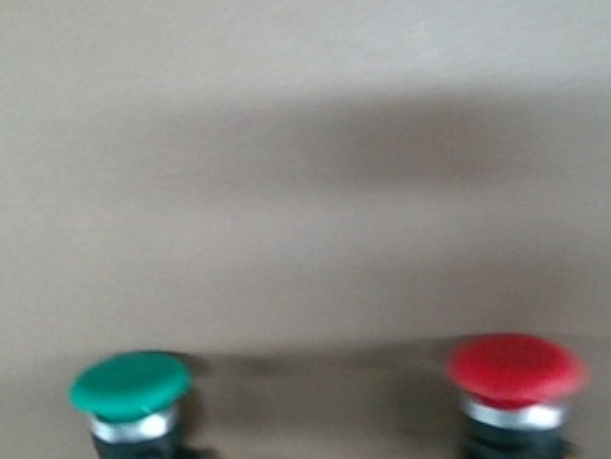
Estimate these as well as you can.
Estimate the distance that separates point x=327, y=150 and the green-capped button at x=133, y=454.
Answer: ~11.7 cm
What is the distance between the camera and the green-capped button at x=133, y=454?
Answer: 24.2 cm from the camera.
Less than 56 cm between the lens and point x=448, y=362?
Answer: Yes
